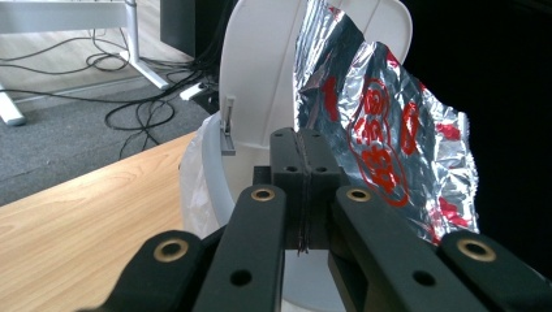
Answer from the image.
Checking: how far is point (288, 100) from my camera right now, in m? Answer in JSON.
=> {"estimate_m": 0.253}
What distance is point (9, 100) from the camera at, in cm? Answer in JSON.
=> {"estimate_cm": 132.5}
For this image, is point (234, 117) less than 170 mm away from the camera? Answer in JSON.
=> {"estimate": false}
